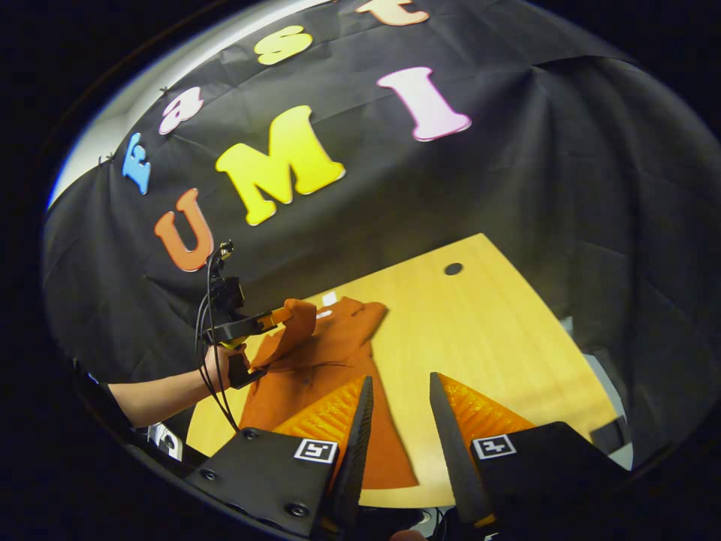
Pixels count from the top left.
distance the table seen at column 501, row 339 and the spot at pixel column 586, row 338 80cm
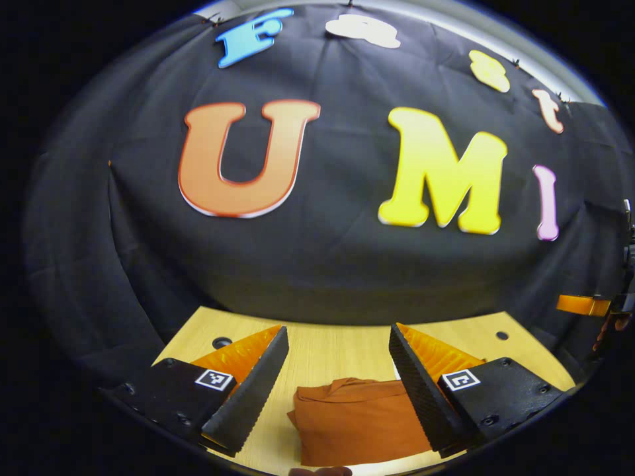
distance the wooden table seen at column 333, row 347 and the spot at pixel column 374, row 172 50cm
